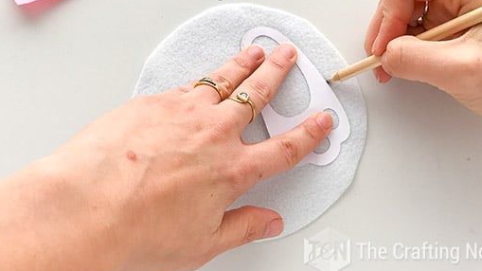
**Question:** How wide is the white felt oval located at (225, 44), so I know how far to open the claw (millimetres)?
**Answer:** about 129mm

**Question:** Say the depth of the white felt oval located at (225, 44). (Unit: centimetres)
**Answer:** about 51.1cm

